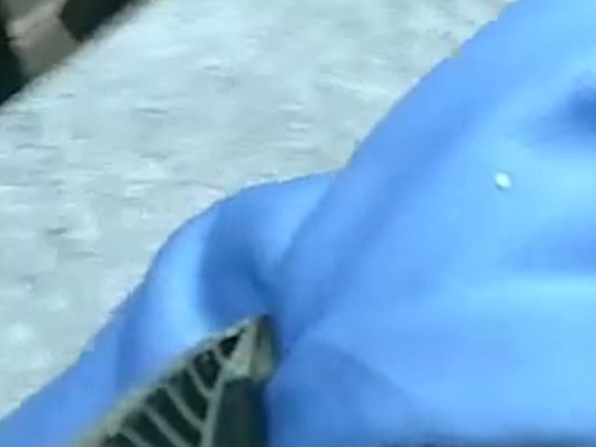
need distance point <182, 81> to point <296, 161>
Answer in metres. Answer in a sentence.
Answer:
Taking depth into account, point <182, 81> and point <296, 161> are 0.054 metres apart.
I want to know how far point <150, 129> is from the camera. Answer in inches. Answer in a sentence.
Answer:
Relative to the camera, point <150, 129> sits at a depth of 14.0 inches.
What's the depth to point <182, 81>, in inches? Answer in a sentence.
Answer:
Seen from the camera, point <182, 81> lies at a depth of 14.1 inches.
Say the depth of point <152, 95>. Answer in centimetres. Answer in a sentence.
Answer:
Relative to the camera, point <152, 95> sits at a depth of 36.1 centimetres.
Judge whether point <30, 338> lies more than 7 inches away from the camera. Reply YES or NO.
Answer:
YES
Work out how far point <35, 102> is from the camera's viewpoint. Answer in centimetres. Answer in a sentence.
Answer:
In this image, the depth of point <35, 102> is roughly 37.6 centimetres.
